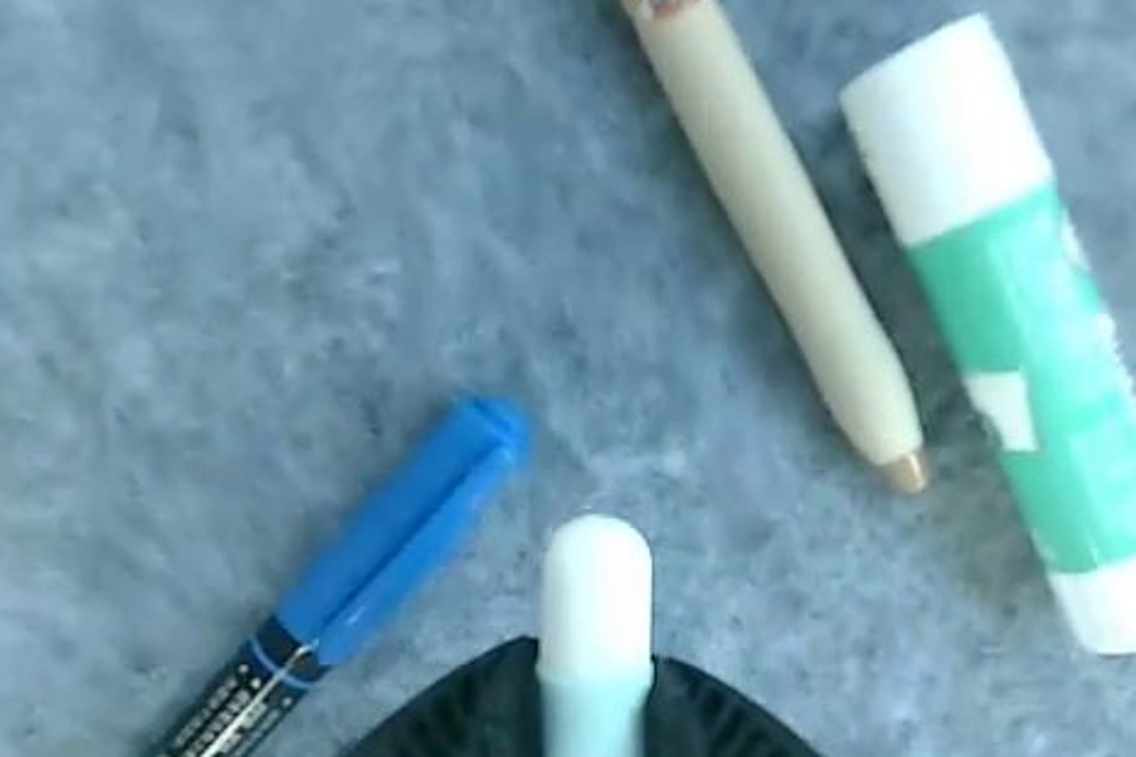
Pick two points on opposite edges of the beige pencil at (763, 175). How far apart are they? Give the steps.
Real size ≈ 1.2 cm
Endpoints: (719, 198), (799, 158)
Size in the image = √((799 − 719)² + (198 − 158)²) = 89 px
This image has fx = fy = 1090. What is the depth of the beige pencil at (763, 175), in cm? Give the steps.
Depth = focal length × real size / size in the image = 1090 × 1.2 / 89 = 14.7 cm
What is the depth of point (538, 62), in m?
0.14
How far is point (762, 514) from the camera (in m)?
0.15
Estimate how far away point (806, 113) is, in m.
0.15
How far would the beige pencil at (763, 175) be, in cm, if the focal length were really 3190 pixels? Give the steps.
Depth = focal length × real size / size in the image = 3190 × 1.2 / 89 = 43.0 cm
